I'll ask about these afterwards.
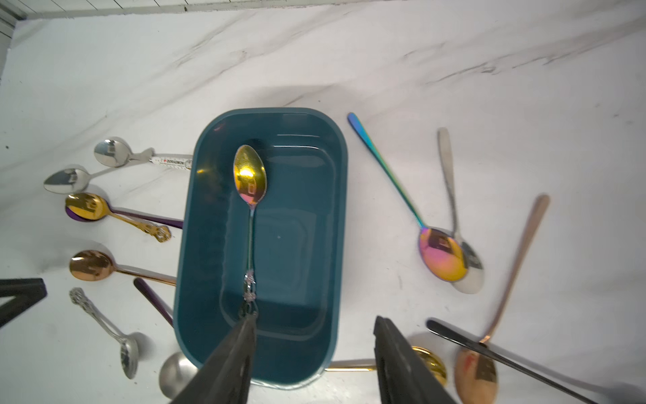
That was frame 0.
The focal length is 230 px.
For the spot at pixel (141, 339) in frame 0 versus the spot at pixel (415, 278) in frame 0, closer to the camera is the spot at pixel (415, 278) in frame 0.
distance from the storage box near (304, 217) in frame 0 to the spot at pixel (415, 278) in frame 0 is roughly 141 millimetres
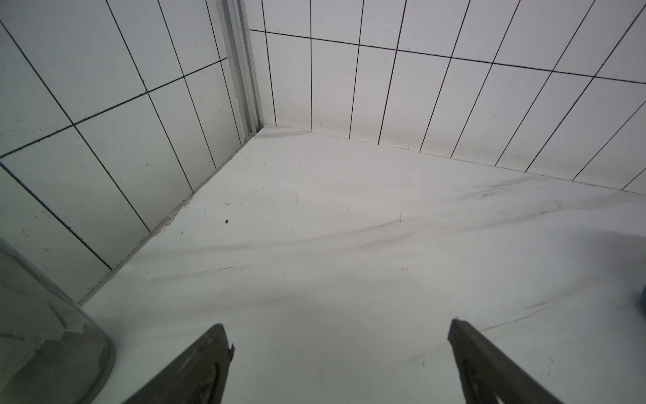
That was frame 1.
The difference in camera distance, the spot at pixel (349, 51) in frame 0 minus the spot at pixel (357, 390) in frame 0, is 49 millimetres.
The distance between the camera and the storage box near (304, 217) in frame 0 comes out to 277 millimetres.
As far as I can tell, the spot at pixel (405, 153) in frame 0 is 268 millimetres from the camera.
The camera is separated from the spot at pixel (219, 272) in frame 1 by 214 millimetres.
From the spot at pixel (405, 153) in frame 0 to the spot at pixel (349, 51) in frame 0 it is 148 millimetres.
